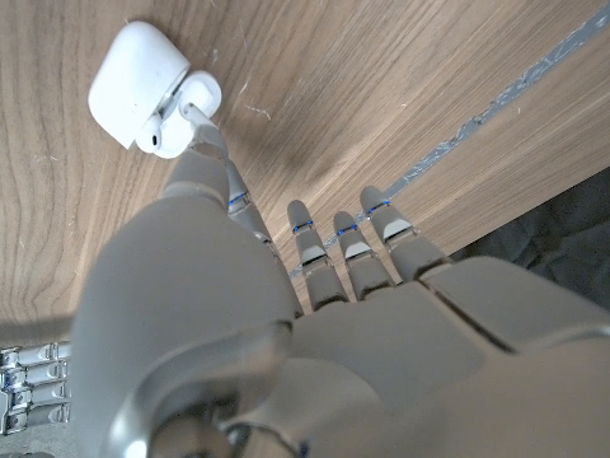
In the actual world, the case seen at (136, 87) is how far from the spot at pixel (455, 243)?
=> approx. 19.0 in
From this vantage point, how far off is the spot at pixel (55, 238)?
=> approx. 8.8 in
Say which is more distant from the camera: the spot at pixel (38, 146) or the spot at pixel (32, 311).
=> the spot at pixel (32, 311)
